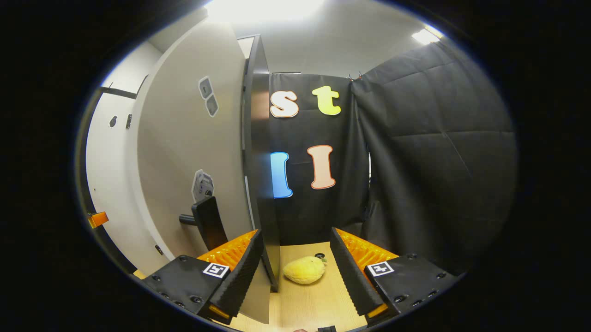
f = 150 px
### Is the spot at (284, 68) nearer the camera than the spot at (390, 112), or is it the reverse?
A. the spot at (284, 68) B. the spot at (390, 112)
B

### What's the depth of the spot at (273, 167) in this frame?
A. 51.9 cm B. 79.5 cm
B

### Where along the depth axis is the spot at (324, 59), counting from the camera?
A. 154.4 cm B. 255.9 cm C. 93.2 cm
C

